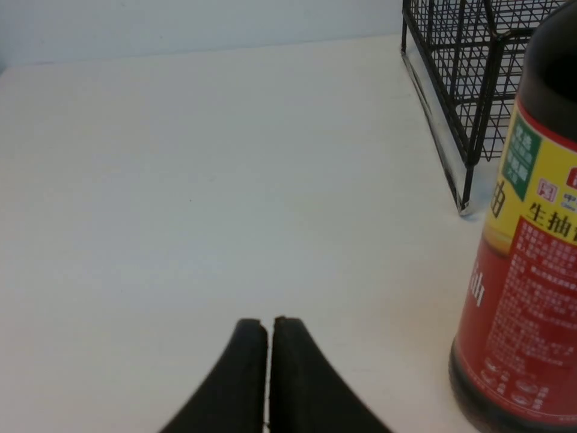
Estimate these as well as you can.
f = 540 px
<question>Is pixel (25, 408) nearer to the camera than pixel (37, 100), or the other way round?</question>
<answer>pixel (25, 408)</answer>
<question>How much farther away does pixel (106, 71) sit than pixel (574, 35)? [millimeters] Just the number.</question>
<answer>405</answer>
<question>camera to pixel (217, 202) longer than camera to pixel (249, 294)?</question>
<answer>Yep.</answer>
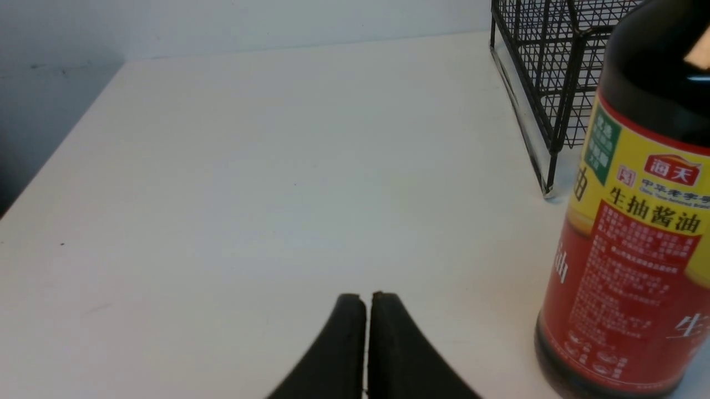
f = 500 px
<question>Is pixel (14, 196) nearer to the camera than pixel (630, 47), or the other way round?</question>
<answer>pixel (630, 47)</answer>
<question>How much farther away does pixel (42, 123) sit than pixel (160, 144)? [millimeters] Just the number.</question>
<answer>204</answer>
<question>camera to pixel (218, 145) longer than camera to pixel (643, 312)?</question>
<answer>Yep.</answer>
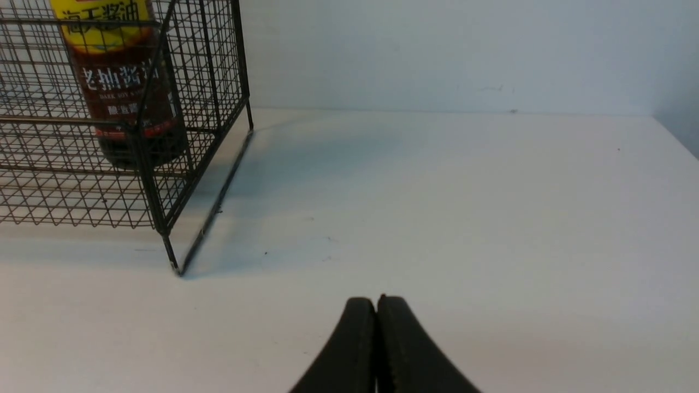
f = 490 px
<question>Is pixel (82, 78) nearer to the camera than pixel (215, 196), or the other way round?</question>
<answer>pixel (82, 78)</answer>
<question>camera to pixel (247, 282) longer than camera to pixel (410, 91)?</question>
<answer>Nope.</answer>
